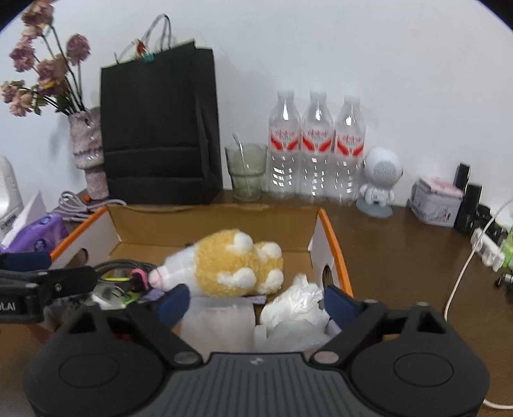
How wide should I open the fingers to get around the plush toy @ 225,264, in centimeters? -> 5.6cm
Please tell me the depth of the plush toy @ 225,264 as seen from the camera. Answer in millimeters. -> 194mm
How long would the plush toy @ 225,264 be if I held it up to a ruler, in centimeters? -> 12.1cm
